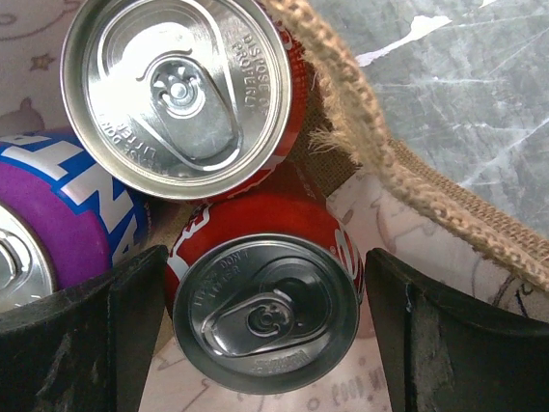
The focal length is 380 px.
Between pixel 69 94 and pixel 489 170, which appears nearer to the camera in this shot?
pixel 69 94

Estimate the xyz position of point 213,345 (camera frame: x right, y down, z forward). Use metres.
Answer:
(-0.018, 0.041, 0.111)

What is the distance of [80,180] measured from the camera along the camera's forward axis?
0.334 feet

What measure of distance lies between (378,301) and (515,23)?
0.176 meters

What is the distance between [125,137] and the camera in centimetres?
9.3

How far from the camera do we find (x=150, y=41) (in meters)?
0.087

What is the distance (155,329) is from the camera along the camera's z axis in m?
0.124

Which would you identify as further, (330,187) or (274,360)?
(330,187)

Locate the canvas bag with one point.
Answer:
[376,148]

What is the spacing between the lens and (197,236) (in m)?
0.111

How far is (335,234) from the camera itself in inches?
4.62

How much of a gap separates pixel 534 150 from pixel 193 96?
218 mm

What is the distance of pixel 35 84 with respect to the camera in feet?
0.474

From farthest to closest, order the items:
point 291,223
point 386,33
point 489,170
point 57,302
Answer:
point 489,170 > point 386,33 > point 291,223 > point 57,302

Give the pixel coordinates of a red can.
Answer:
[267, 316]

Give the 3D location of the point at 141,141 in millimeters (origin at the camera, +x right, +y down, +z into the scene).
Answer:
(-33, -16, 94)

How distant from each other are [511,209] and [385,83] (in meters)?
0.115

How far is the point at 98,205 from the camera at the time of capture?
0.338 feet
